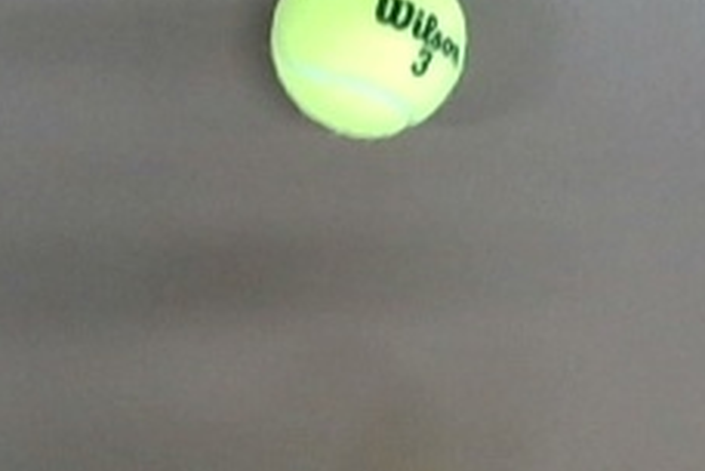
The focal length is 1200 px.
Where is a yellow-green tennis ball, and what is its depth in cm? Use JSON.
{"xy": [367, 29], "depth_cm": 39.0}
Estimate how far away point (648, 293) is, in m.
0.470
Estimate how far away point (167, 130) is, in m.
0.459
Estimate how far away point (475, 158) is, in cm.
46.0
